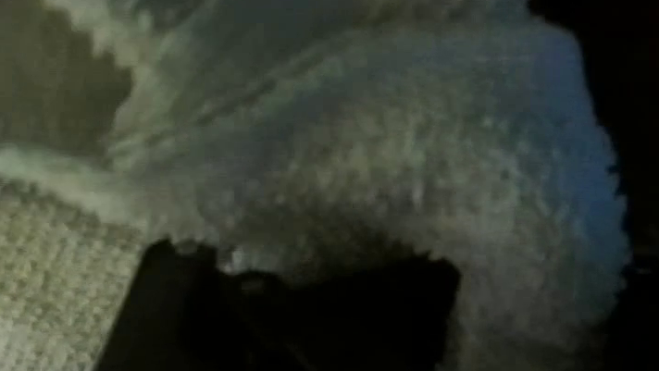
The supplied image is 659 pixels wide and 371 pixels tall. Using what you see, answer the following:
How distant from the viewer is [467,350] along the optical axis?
128mm

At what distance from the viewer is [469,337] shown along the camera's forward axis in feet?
0.42

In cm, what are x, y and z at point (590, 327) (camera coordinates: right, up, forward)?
(4.7, -2.6, 12.5)

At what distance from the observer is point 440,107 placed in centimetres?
12.1

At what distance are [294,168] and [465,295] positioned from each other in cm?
3.9

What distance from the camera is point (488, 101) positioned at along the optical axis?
0.12 metres

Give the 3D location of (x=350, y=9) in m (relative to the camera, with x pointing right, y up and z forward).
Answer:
(0.004, 0.033, 0.126)

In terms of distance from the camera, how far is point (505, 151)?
11.9cm

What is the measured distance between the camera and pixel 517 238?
0.400ft

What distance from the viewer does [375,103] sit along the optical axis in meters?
0.12

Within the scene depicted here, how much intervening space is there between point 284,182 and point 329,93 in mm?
19

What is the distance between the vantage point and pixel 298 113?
0.405 feet

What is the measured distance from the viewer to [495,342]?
0.13 meters

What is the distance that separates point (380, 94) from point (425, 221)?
0.081ft

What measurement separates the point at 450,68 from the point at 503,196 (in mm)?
25

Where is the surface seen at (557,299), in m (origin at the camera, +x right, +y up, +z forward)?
(0.041, -0.020, 0.124)

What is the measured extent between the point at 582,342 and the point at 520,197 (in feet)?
0.10

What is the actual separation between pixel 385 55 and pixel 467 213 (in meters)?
0.03
